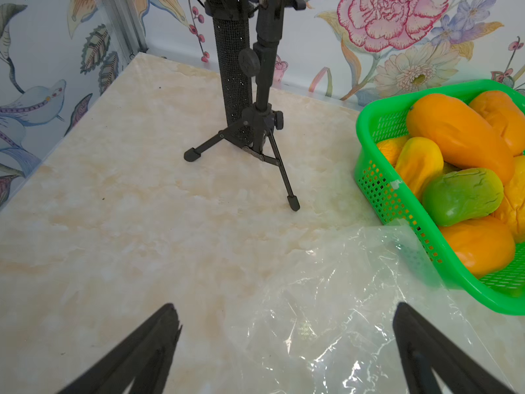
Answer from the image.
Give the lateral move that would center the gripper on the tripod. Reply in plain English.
Roughly 2.6 cm to the left for the tripod.
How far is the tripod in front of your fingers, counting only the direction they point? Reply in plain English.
About 16.9 cm.
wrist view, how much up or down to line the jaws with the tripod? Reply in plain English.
Estimate: 9.8 cm up.
